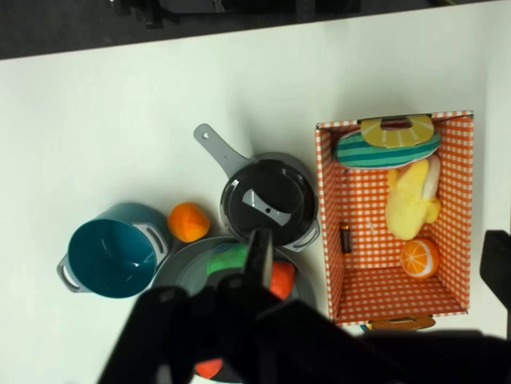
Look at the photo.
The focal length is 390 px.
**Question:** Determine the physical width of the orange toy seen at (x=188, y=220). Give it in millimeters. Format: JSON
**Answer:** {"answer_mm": 56}

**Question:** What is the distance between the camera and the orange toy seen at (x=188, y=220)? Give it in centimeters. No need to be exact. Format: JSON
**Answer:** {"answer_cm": 53}

